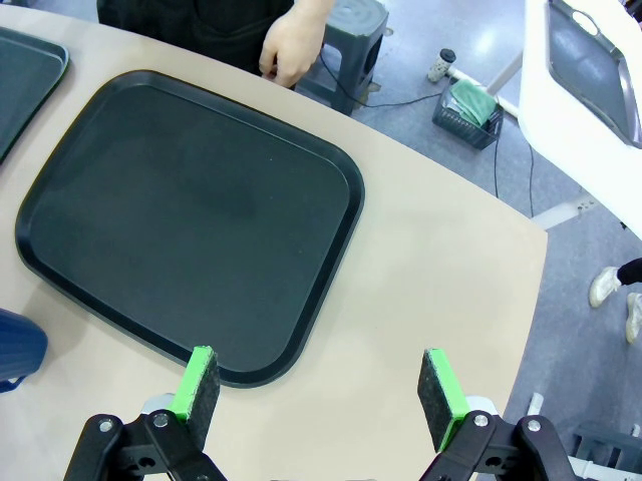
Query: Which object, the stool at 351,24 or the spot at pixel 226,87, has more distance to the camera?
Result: stool at 351,24
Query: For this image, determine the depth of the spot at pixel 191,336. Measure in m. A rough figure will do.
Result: 0.32
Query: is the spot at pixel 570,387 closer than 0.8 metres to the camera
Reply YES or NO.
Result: NO.
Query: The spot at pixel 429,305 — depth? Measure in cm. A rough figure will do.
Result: 37
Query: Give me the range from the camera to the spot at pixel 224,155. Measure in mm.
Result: 366
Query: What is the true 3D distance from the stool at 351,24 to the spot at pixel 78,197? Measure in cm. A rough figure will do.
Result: 101
